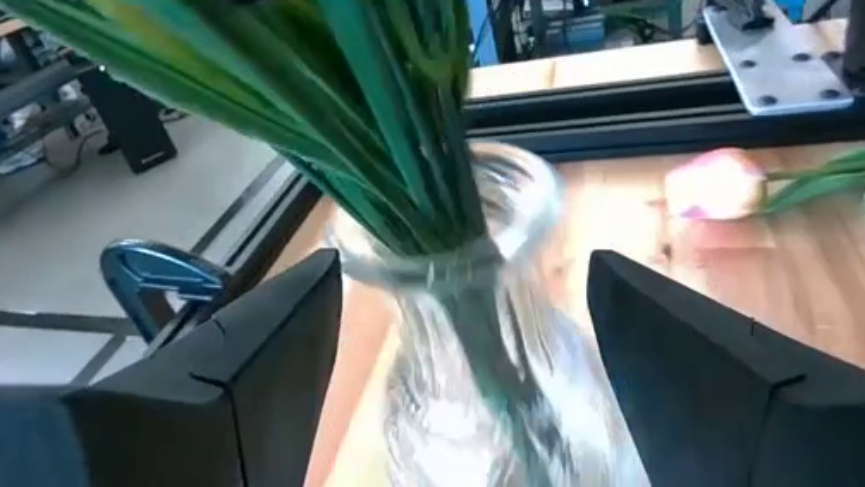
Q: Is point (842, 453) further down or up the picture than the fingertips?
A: Point (842, 453) is further down in the picture.
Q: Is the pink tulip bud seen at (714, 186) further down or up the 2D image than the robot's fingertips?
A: The pink tulip bud seen at (714, 186) is further up in the 2D image.
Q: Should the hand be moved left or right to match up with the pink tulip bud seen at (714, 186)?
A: Right, judging by the image.
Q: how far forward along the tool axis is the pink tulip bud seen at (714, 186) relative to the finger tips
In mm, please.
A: Around 158 millimetres to go.
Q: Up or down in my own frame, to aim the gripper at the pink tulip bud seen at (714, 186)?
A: Move the gripper down.
